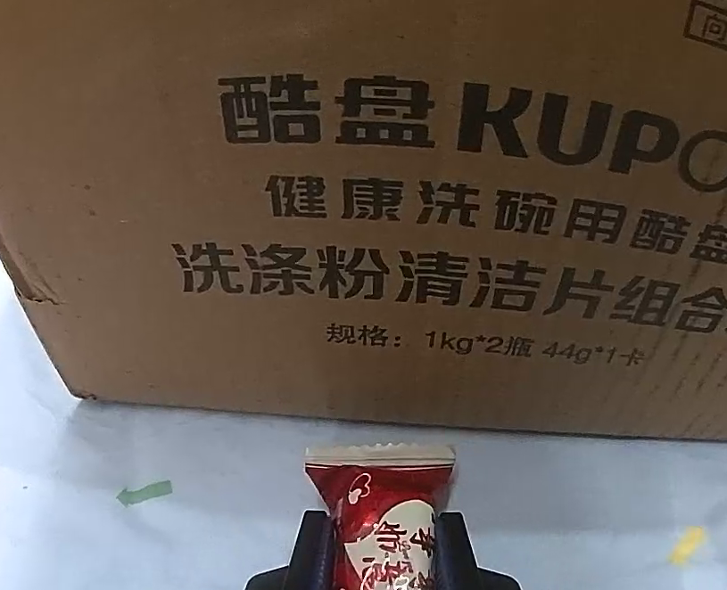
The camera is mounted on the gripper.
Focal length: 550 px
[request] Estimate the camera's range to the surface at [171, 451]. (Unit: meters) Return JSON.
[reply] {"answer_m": 0.140}
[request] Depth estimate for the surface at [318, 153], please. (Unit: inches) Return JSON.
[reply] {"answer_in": 3.6}
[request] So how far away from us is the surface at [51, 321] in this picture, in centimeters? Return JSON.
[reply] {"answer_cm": 12.4}
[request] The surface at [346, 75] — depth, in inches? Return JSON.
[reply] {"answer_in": 3.2}
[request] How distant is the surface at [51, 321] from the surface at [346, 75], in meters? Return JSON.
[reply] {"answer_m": 0.097}
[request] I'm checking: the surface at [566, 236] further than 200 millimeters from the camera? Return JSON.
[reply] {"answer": false}
